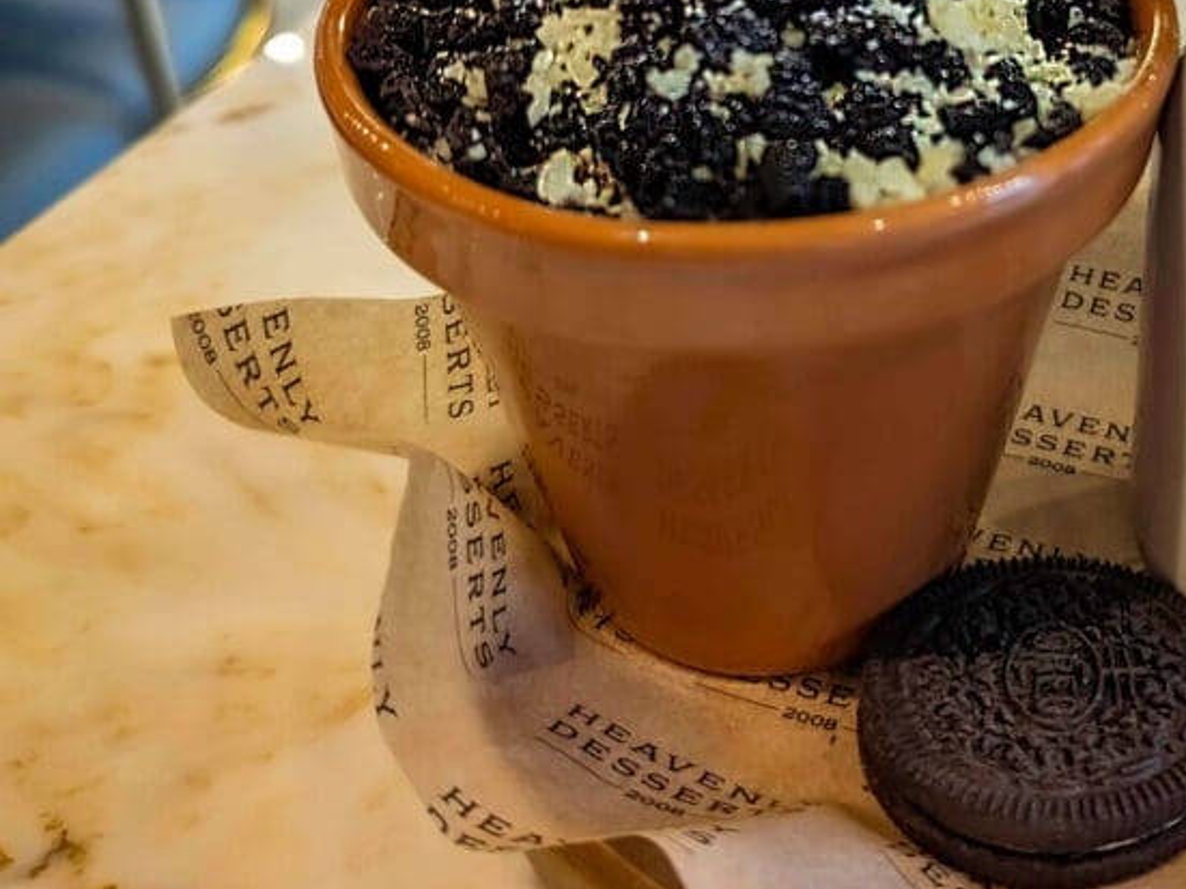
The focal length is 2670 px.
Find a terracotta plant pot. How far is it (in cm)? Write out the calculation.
Pixel: (754, 358)
Edges: (483, 345), (1025, 358)
Span in pixels = √((1025 - 483)² + (358 - 345)²) = 542 px
Physical span ≈ 6.3 cm
Distance from the camera = focal length · physical span / span in pixels = 2670 · 6.3 / 542 = 31.0 cm
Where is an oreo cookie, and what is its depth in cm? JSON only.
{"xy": [1053, 720], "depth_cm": 31.3}
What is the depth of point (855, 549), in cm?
32.7
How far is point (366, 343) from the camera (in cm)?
38.2
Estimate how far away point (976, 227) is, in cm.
29.2
